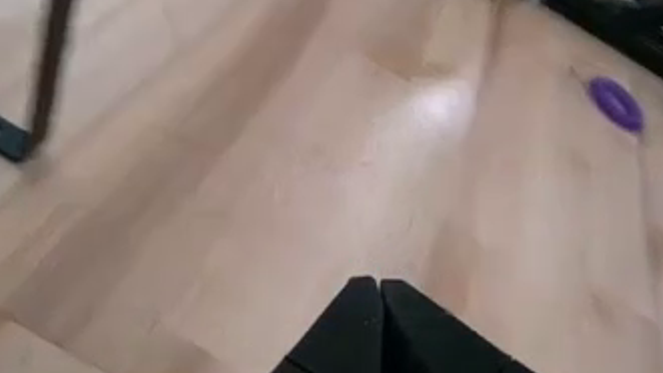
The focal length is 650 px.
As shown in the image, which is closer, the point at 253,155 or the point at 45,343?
the point at 45,343

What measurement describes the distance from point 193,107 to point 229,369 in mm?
136

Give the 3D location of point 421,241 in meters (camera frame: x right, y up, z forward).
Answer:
(0.044, -0.027, 0.319)

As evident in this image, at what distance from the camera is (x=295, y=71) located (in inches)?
14.54

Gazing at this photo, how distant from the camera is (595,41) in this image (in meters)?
0.62

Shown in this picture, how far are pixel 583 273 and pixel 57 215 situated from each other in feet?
0.90

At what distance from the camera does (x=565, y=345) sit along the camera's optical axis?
31.5 centimetres

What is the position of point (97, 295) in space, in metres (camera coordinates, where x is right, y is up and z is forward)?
(-0.082, -0.038, 0.225)

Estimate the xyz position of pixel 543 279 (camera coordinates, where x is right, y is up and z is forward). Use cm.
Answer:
(11.2, -4.9, 34.2)

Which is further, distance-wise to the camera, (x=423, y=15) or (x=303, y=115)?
(x=423, y=15)

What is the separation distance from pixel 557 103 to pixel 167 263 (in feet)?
1.15

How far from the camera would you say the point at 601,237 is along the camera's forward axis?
39.4 centimetres

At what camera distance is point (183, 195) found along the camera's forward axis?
0.27 meters

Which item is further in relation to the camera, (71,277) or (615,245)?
(615,245)

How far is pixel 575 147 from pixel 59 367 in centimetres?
37.2

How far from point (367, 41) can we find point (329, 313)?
358 millimetres

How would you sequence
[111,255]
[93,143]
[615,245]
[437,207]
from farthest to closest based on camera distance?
[615,245], [437,207], [93,143], [111,255]

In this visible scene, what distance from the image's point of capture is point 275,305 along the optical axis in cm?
25.6

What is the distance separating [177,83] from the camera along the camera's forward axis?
0.32 meters

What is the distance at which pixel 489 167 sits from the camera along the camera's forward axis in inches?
15.43

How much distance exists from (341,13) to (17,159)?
254mm

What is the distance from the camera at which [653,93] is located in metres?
0.60

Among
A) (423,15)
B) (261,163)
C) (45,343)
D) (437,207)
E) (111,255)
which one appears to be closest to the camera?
(45,343)
